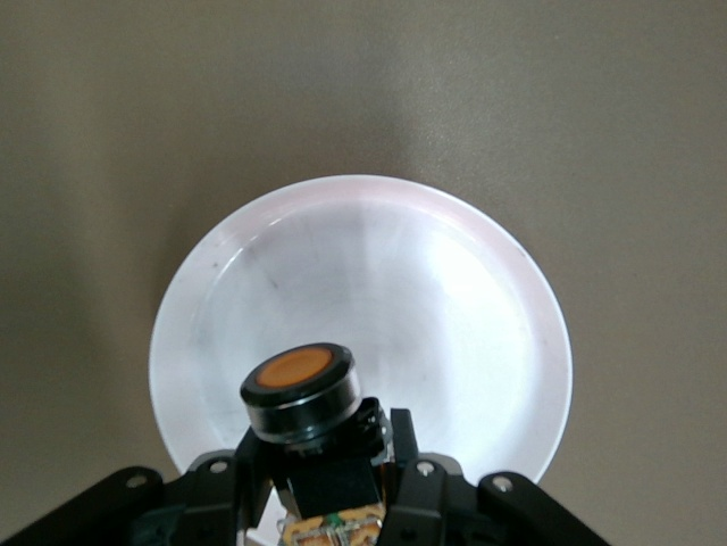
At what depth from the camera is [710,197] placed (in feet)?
0.616

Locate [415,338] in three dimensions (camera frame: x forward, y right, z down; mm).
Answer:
(202, 22, 29)

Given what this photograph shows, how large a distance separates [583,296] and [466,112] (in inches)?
3.83

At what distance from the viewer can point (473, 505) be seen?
10.8cm

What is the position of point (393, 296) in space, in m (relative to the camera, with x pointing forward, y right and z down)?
(0.198, 0.012, 0.010)

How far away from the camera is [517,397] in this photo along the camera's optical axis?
20.3 cm

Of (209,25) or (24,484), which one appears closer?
(209,25)

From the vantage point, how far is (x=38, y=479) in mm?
223

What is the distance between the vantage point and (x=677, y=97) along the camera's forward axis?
18.0 cm

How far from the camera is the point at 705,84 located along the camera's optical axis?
0.179 metres

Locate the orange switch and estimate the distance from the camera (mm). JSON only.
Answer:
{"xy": [303, 393], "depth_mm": 121}

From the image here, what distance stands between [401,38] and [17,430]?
26.0 centimetres

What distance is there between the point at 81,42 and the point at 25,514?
0.233m

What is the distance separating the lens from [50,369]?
21.1cm

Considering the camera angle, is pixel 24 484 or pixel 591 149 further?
pixel 24 484

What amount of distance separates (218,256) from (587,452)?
0.198m

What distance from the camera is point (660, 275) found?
19.5cm
